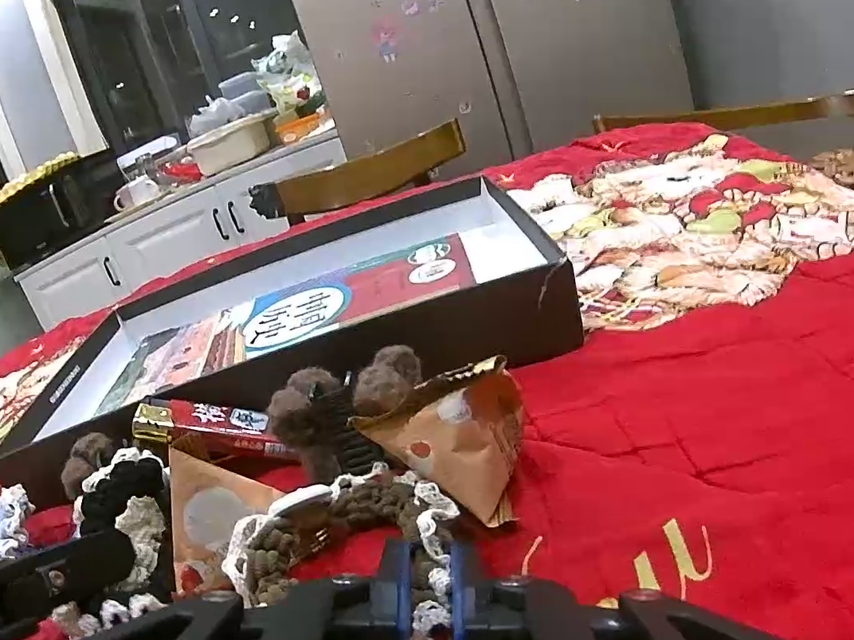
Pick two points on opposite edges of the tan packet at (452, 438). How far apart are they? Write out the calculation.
Actual span ~ 4.9 cm
Endpoints: (426, 384), (496, 527)
Apparent span = sqrt((496 - 426)**2 + (527 - 384)**2) = 159 px
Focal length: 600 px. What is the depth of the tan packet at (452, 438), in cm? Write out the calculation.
Depth = focal length * actual span / apparent span = 600 * 4.9 / 159 = 18.5 cm
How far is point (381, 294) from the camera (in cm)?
36.3
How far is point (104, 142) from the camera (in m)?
1.97
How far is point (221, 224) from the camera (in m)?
1.77
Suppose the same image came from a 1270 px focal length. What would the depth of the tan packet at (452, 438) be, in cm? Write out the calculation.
Depth = focal length * actual span / apparent span = 1270 * 4.9 / 159 = 39.1 cm
